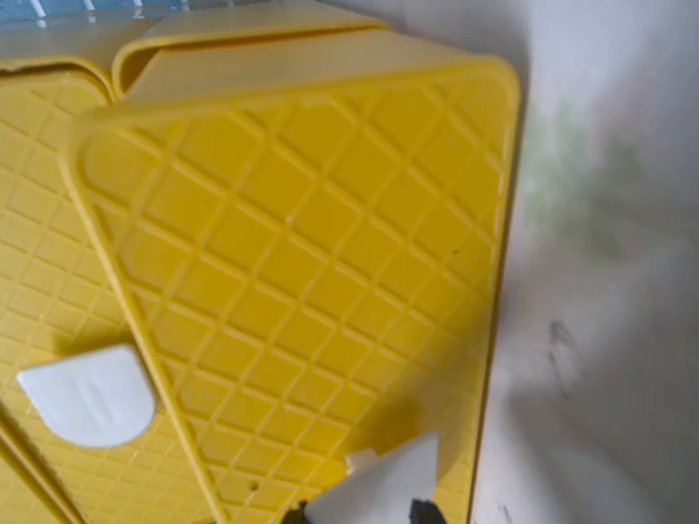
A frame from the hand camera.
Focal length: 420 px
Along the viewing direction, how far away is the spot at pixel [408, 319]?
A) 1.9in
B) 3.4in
B
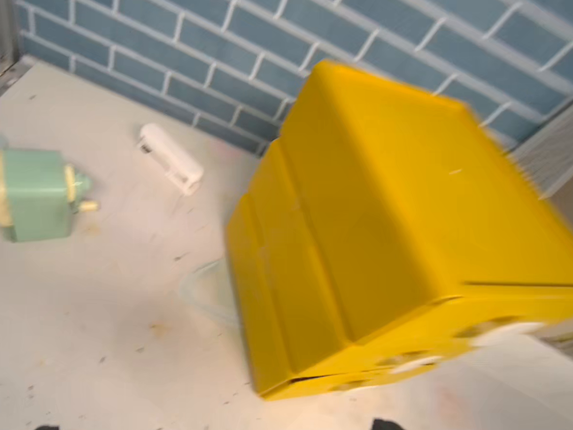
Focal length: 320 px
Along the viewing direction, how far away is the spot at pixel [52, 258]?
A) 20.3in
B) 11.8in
B
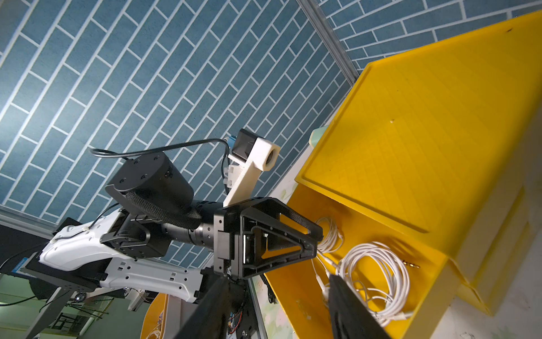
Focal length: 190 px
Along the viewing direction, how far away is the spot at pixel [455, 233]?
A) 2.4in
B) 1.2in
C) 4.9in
C
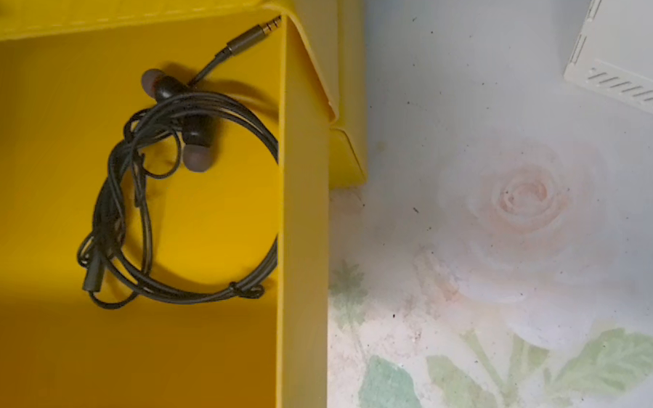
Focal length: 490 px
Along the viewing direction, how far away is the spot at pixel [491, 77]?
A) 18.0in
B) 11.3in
B
